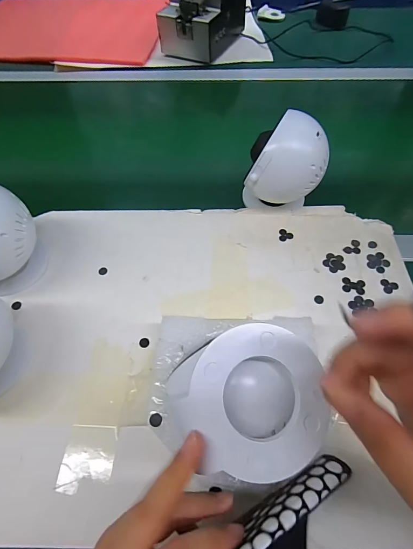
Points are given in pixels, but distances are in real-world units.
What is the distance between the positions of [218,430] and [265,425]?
0.109 ft

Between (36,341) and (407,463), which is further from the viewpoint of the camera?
(36,341)

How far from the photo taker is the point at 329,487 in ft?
0.62

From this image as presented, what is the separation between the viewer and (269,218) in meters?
0.41

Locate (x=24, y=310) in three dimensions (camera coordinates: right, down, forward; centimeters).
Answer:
(-20.8, 4.0, 35.2)

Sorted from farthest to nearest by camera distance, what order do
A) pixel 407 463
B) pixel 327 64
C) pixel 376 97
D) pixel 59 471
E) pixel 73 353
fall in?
pixel 376 97 → pixel 327 64 → pixel 73 353 → pixel 59 471 → pixel 407 463

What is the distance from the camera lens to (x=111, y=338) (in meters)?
0.33

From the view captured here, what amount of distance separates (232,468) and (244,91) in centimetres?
119.8

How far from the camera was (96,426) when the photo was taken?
29.2 centimetres

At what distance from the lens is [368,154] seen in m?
1.19

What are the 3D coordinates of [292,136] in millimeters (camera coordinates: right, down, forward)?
(93, -150, 329)

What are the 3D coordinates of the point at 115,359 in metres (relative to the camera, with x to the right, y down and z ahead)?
(-0.094, 0.087, 0.322)

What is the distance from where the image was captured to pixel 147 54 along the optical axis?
2.200 feet

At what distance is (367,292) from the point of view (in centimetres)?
35.4

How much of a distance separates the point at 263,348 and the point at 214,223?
0.24 meters

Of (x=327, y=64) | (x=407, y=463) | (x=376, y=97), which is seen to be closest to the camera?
(x=407, y=463)

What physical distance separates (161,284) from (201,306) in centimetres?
5.4

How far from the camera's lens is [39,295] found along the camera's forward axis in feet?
1.19

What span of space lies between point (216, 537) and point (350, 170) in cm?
135.4

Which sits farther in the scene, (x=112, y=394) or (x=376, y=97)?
(x=376, y=97)

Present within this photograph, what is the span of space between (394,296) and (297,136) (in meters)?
0.21

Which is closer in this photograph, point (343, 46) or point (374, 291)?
point (374, 291)

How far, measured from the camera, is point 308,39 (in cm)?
67.6
